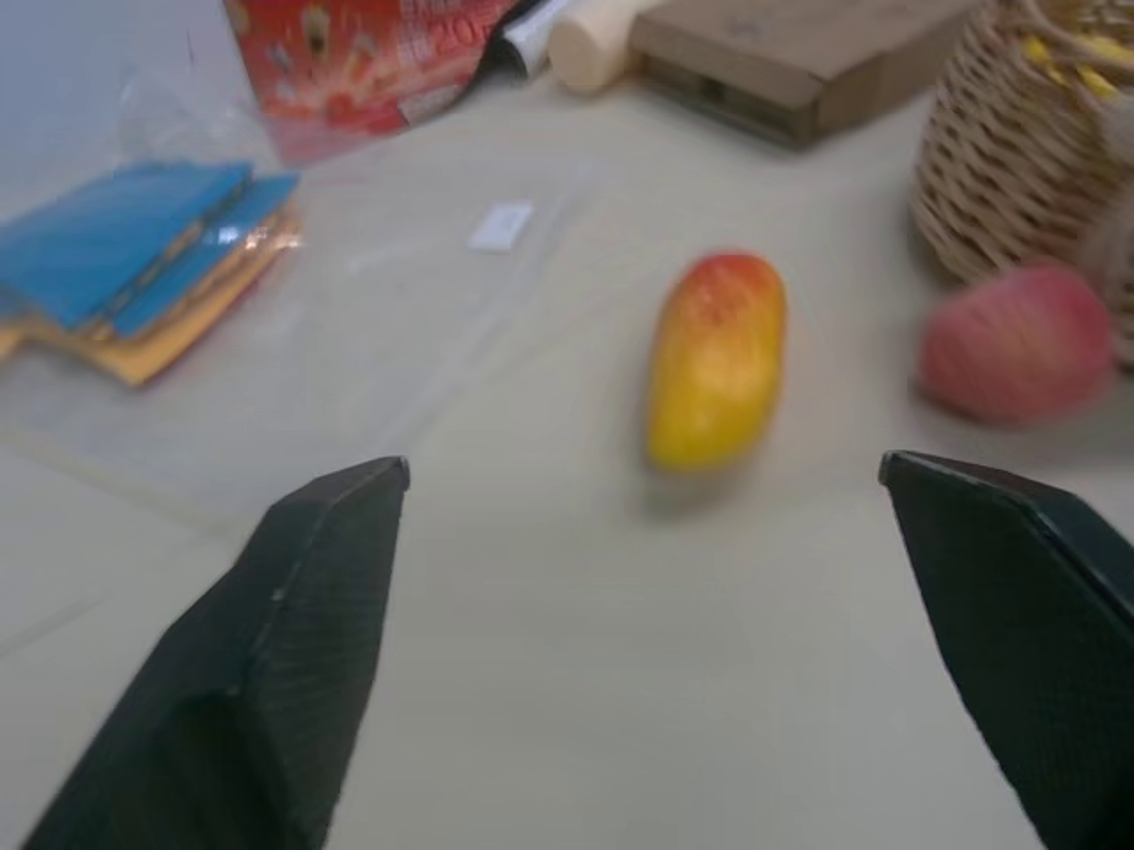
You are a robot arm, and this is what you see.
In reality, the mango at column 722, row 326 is 4.9 centimeters wide.
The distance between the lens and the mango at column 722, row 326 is 27.3 centimeters.
